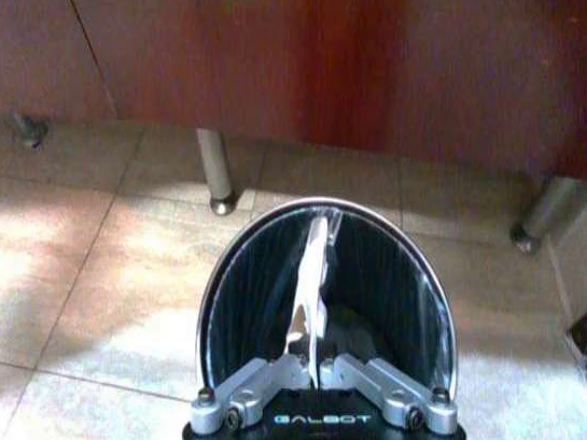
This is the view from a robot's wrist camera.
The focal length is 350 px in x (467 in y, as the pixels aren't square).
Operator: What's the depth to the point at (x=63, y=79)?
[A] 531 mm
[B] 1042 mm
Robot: [A] 531 mm
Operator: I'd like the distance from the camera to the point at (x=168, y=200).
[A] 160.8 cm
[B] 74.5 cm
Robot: [B] 74.5 cm
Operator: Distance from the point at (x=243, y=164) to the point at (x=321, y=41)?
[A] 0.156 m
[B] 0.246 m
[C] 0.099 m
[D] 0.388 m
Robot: [D] 0.388 m
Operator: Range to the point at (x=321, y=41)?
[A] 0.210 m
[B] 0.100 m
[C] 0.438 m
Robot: [C] 0.438 m
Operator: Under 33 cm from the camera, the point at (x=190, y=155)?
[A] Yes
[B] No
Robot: [B] No
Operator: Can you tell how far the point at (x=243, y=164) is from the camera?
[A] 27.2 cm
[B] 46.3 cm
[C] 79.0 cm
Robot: [C] 79.0 cm
